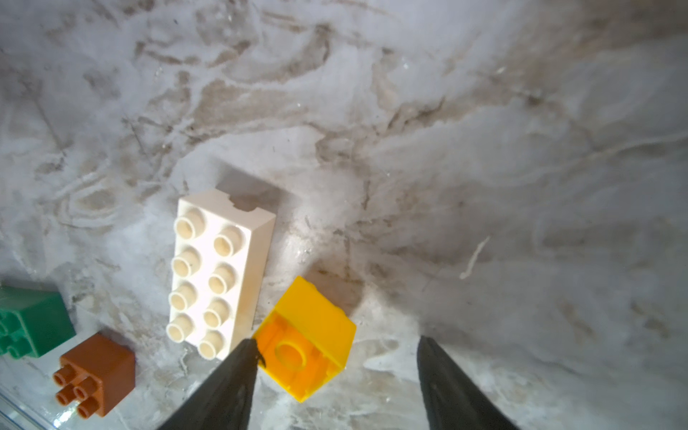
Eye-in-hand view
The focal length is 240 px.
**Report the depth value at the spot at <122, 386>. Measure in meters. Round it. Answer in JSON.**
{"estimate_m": 0.15}

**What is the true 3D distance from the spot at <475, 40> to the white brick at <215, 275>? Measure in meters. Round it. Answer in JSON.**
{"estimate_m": 0.11}

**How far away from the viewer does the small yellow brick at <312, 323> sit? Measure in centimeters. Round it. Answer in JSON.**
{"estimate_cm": 9}

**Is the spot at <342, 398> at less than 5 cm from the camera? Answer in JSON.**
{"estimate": false}

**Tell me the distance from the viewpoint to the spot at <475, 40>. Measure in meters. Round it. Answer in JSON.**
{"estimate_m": 0.07}

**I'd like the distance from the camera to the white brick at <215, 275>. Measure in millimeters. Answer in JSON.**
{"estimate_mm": 90}

